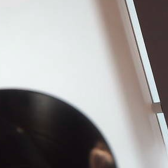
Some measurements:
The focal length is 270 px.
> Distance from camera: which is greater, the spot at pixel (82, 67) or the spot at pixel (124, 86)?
spot at pixel (124, 86)
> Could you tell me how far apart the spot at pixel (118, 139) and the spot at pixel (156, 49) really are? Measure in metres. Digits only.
0.198
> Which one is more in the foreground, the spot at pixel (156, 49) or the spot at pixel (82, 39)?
spot at pixel (82, 39)
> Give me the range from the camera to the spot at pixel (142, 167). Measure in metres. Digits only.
0.524
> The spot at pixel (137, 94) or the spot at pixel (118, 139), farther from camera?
spot at pixel (137, 94)
